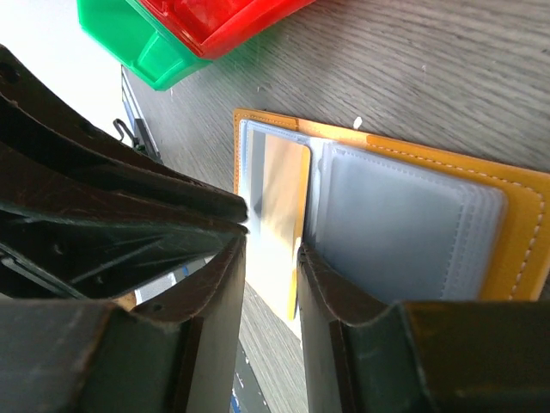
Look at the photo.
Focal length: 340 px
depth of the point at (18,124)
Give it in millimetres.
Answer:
121 millimetres.
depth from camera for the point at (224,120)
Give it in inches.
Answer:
8.9 inches.
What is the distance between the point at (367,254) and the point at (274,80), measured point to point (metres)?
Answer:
0.099 metres.
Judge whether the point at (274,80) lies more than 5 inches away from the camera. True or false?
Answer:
True.
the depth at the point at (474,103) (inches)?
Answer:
3.3 inches.
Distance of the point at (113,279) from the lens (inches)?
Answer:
6.3 inches.
